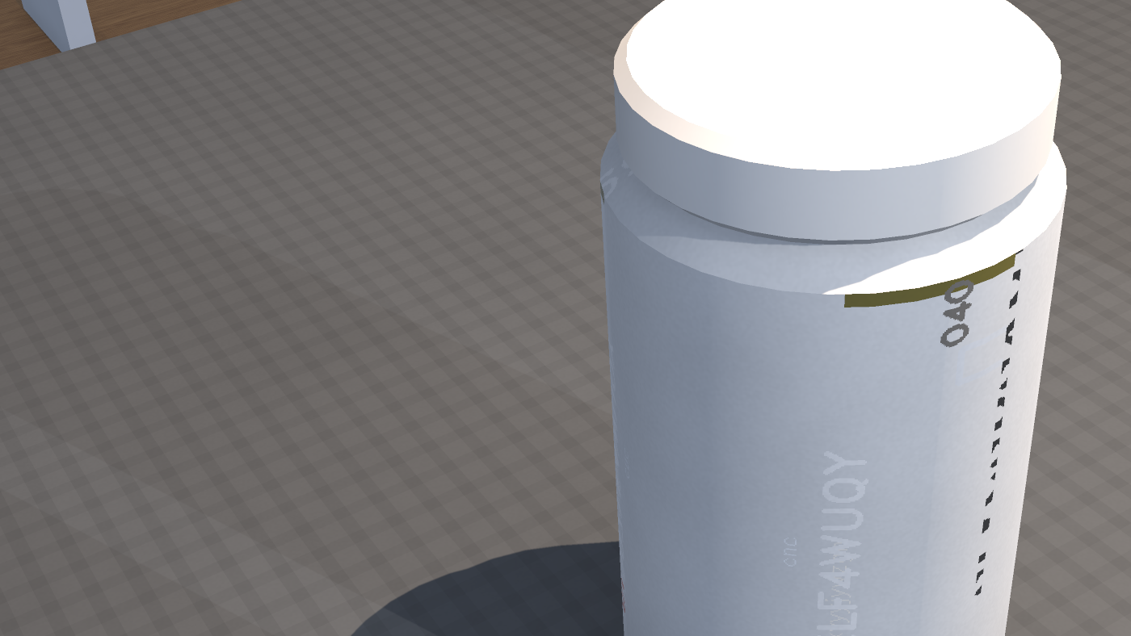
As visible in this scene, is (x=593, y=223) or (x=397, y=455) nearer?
(x=397, y=455)

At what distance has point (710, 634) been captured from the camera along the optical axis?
0.274 metres

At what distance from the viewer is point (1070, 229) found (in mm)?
433

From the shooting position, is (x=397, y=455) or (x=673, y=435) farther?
(x=397, y=455)

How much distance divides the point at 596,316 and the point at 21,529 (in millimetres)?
145

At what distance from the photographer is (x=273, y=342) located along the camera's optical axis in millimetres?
412

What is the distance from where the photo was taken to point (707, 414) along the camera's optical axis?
247 mm

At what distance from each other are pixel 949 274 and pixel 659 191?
0.139 ft

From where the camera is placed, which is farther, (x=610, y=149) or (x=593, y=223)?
(x=593, y=223)

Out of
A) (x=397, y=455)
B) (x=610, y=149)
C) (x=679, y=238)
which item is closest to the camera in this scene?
(x=679, y=238)

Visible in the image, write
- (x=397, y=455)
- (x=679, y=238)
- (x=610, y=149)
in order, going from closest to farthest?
(x=679, y=238), (x=610, y=149), (x=397, y=455)

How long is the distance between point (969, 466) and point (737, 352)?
1.70 inches

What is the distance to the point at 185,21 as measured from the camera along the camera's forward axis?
57.1 cm

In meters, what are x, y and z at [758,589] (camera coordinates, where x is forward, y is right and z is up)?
(0.262, 0.031, -0.043)

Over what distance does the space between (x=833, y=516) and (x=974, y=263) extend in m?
0.046

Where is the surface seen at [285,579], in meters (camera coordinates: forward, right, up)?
(0.343, -0.058, -0.055)

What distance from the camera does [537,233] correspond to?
447 mm

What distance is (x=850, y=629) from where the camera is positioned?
0.865 feet

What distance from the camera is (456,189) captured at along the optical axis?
468 mm

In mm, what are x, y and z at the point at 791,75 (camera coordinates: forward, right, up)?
(236, 32, 35)

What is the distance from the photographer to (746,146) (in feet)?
0.727

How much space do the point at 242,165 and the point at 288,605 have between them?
186 millimetres
